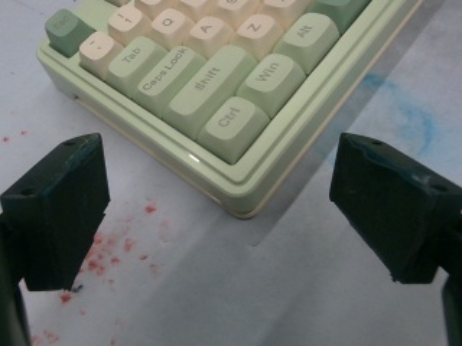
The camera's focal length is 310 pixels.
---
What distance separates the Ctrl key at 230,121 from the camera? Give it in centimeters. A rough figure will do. The Ctrl key at 230,121 sits about 11 cm away.
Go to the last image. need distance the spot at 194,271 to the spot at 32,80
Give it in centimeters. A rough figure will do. 17 cm
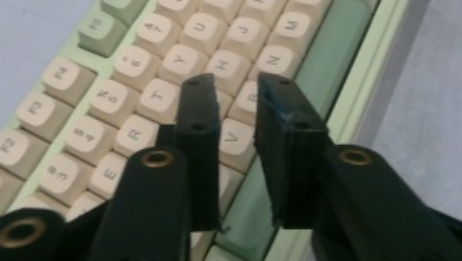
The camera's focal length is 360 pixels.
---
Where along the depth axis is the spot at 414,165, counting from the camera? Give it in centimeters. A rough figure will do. Around 15 cm.
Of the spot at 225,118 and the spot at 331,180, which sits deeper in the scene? Farther: the spot at 225,118
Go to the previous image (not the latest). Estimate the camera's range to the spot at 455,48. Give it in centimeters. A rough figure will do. About 14 cm.
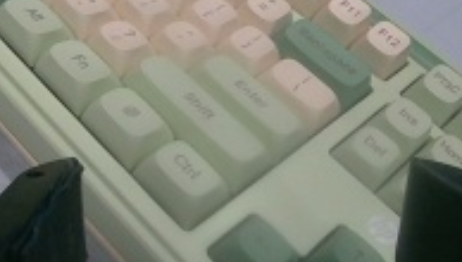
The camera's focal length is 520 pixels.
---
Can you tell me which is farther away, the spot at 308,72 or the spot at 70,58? It would be the spot at 308,72.
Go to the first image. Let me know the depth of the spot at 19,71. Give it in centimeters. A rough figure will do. 20 cm from the camera.
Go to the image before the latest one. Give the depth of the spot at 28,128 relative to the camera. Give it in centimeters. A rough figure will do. Maybe 15 cm.
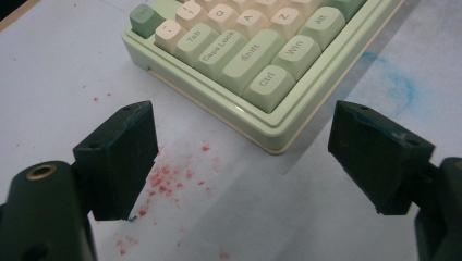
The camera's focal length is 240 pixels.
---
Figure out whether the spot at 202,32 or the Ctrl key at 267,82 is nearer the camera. The closer one is the Ctrl key at 267,82.
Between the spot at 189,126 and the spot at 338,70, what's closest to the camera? The spot at 338,70 is closer to the camera.
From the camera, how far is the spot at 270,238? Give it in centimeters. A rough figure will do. About 11 cm.
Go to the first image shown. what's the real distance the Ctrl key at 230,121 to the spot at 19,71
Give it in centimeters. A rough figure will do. About 17 cm apart.
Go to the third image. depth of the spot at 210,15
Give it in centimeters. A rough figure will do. Approximately 19 cm.
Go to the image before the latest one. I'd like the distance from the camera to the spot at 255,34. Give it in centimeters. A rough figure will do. I'd say 19 cm.
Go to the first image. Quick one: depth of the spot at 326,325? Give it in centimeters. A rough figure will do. About 10 cm from the camera.
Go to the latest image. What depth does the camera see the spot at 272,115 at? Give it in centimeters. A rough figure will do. It's roughly 11 cm from the lens.
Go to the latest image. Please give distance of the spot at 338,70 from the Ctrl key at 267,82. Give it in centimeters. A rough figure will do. My estimate is 4 cm.
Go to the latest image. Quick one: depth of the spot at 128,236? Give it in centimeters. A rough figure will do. Its depth is about 13 cm.
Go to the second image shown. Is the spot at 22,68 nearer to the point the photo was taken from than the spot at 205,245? No.
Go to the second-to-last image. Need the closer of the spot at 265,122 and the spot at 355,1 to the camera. The spot at 265,122 is closest.
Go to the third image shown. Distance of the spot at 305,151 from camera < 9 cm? No.
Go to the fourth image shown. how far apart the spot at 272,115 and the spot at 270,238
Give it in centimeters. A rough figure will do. 6 cm
